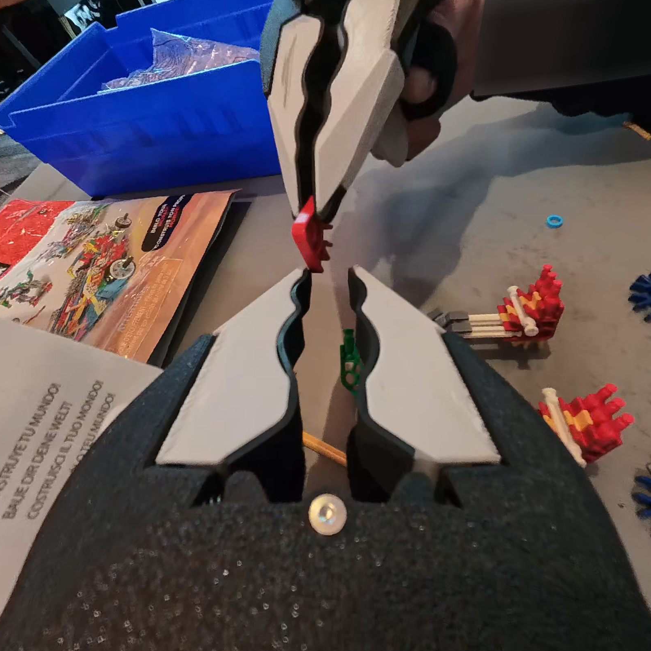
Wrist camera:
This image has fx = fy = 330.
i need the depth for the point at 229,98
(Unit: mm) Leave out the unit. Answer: 248
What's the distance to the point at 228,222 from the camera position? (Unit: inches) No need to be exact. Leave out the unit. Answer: 12
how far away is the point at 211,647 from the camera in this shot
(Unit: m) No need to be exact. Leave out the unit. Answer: 0.04
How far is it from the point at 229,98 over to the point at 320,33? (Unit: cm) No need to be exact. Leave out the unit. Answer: 14
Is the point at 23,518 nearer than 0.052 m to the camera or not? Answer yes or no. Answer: No.
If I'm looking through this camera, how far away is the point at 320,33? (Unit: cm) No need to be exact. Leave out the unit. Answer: 14
